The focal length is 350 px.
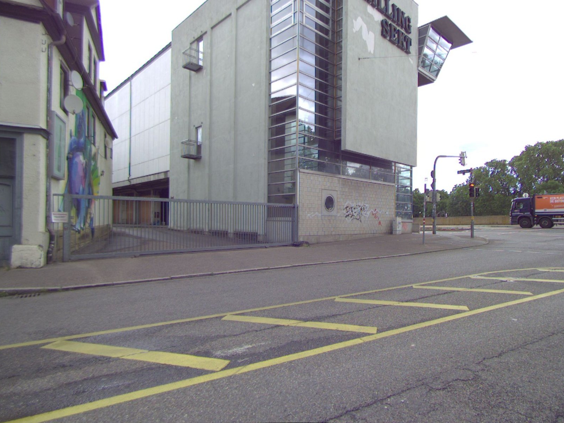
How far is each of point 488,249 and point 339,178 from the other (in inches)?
345

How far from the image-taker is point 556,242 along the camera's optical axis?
1522 centimetres

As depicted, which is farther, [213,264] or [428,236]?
[428,236]

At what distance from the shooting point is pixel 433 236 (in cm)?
1907

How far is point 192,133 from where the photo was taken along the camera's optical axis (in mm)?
25419

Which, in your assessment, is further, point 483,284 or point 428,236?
point 428,236

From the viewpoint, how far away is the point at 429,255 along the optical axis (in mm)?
11894

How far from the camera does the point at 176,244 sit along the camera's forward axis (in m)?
15.7

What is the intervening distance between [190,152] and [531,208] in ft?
113

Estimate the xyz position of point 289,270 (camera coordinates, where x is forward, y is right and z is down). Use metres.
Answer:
(9.21, 0.20, 1.52)

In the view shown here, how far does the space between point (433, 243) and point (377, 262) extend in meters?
7.30

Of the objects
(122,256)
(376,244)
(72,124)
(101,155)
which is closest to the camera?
(122,256)

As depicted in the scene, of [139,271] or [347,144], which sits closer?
[139,271]

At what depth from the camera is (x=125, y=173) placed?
40.0m

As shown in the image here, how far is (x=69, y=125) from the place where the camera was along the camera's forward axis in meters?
13.4

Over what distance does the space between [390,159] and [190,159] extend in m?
14.1

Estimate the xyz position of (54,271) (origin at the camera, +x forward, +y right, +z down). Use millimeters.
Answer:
(8893, -5642, 1438)

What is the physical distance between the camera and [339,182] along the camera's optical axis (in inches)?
785

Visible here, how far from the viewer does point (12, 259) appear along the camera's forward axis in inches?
371

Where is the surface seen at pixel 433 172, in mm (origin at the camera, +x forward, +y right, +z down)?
(25798, 11499, -2859)

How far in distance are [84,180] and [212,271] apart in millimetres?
10001

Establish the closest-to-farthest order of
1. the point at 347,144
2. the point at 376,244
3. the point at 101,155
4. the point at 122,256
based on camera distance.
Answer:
the point at 122,256, the point at 376,244, the point at 347,144, the point at 101,155

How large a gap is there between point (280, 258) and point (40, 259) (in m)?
6.78
